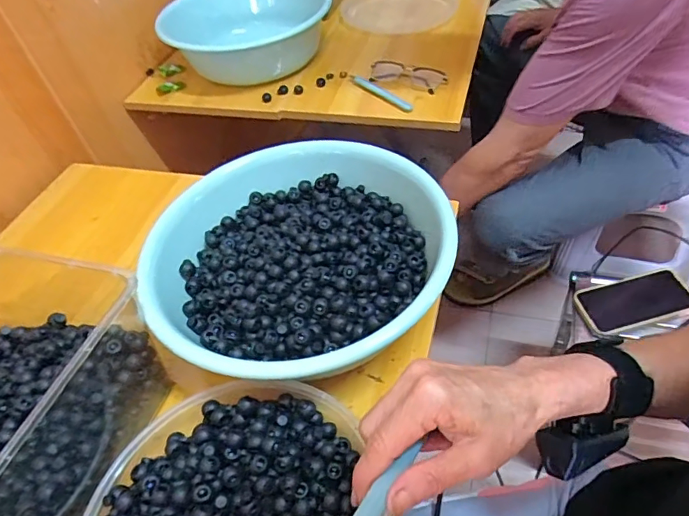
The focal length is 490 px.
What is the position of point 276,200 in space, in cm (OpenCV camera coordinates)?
(-8.0, -6.8, 59.5)

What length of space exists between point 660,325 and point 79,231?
816 millimetres

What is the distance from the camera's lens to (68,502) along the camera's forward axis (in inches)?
15.38

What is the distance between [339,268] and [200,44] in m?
0.55

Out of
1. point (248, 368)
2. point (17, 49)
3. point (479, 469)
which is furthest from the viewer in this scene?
point (17, 49)

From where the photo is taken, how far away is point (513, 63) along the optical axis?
1042mm

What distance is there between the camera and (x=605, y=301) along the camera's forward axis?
0.70 meters

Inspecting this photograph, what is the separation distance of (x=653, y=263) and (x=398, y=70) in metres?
0.66

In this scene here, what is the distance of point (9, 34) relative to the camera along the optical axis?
705 mm

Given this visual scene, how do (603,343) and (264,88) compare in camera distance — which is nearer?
(603,343)

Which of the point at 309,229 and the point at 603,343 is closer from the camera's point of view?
the point at 603,343

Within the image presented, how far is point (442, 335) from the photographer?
3.444 ft

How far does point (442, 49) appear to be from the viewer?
38.47 inches

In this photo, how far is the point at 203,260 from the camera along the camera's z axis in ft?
1.77

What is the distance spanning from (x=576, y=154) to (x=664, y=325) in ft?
1.05

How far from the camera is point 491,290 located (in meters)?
1.09

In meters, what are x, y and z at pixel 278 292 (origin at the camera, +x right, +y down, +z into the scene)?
(-0.062, 0.033, 0.476)

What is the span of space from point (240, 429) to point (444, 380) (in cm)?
21.4

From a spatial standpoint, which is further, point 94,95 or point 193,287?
point 94,95

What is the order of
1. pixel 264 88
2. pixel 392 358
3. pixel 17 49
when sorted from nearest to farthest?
pixel 392 358
pixel 17 49
pixel 264 88

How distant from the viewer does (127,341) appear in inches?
17.72

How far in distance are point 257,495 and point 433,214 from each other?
1.013 ft

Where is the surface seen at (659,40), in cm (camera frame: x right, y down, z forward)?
(39.7, -27.5, 59.4)
